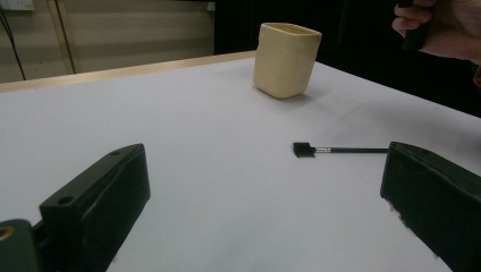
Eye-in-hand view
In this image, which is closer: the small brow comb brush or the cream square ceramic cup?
the small brow comb brush

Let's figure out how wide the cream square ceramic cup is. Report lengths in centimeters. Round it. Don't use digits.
ten centimetres

